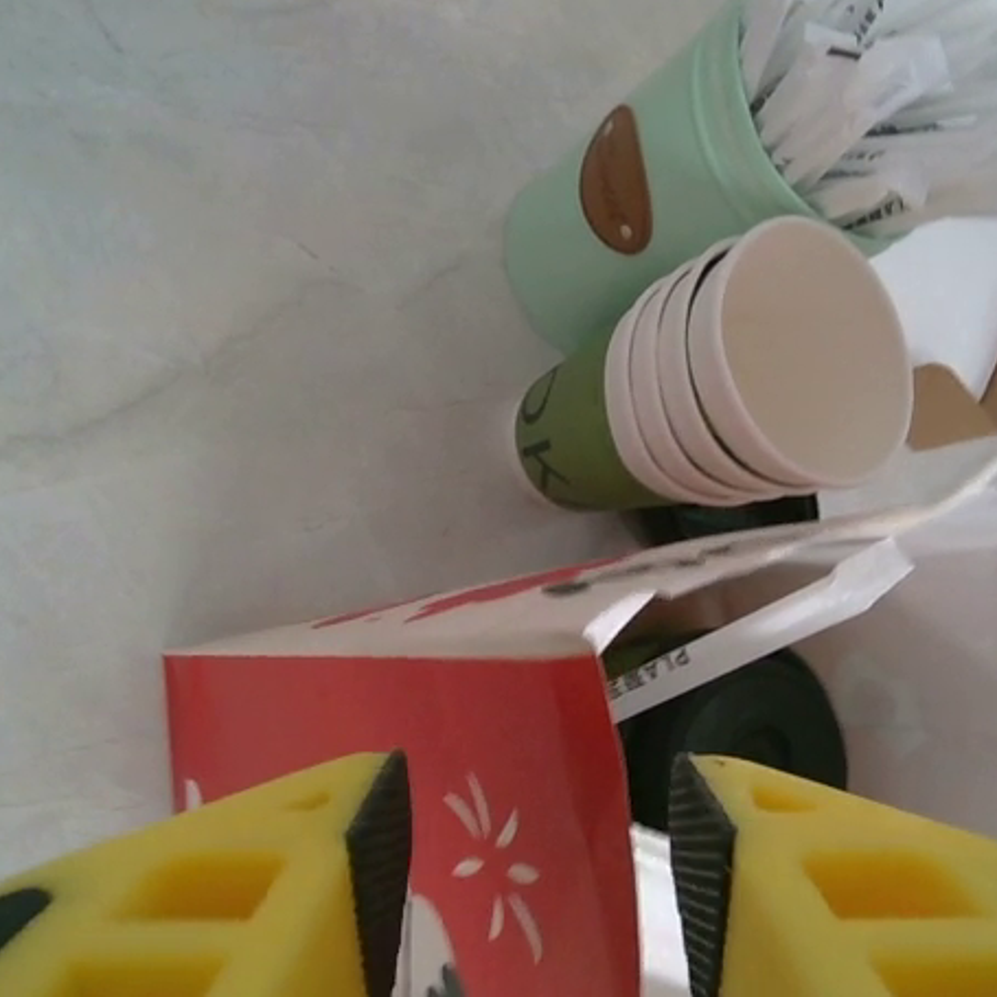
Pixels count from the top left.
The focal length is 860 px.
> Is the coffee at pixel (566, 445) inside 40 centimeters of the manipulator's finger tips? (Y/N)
Y
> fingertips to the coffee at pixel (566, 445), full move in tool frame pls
1.2 centimeters to the right, 6.5 centimeters down, 23.8 centimeters forward
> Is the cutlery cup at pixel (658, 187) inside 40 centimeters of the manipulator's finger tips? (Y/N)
Y
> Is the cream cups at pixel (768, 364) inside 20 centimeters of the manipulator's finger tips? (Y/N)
N
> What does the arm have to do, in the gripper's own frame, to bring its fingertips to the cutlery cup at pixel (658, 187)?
4.5 centimeters to the right, 2.9 centimeters up, 26.0 centimeters forward
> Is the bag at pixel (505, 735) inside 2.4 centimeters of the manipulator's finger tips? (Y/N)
Y
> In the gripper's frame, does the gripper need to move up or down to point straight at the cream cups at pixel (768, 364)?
down
